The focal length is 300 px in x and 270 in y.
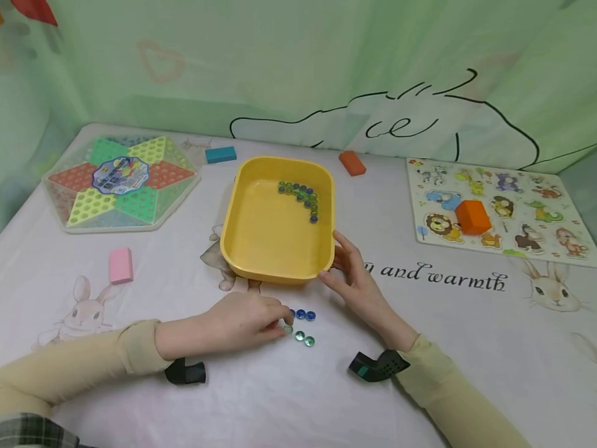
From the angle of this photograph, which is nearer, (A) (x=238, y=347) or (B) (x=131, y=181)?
(A) (x=238, y=347)

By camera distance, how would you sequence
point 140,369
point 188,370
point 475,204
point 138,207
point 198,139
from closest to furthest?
1. point 140,369
2. point 188,370
3. point 138,207
4. point 475,204
5. point 198,139

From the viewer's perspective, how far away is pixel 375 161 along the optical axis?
65.3cm

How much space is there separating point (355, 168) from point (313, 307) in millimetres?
314

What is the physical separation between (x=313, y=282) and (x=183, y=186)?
0.301 meters

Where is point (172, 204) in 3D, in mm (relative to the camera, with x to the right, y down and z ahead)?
(-224, -38, 508)

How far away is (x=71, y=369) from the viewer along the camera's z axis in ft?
0.895

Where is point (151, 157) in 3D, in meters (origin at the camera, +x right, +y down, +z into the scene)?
(-0.290, -0.146, 0.555)

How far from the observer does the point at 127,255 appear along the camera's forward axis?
0.438 m

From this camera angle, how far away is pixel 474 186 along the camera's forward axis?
63.2 centimetres

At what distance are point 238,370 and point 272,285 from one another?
13.4 centimetres

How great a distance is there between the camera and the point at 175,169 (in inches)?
21.27

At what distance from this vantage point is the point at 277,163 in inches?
20.88

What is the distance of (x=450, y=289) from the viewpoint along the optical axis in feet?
1.630

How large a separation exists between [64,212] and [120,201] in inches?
3.75

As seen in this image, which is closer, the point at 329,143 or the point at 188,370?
the point at 188,370

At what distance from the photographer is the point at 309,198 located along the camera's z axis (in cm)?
55.3

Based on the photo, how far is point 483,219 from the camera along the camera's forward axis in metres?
0.538

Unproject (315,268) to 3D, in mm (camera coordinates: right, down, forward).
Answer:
(26, 76, 468)

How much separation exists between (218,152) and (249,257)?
27.6 centimetres

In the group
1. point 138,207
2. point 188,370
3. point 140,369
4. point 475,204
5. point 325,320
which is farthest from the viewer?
point 475,204

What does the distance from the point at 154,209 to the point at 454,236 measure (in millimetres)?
521

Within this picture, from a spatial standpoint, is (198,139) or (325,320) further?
(198,139)
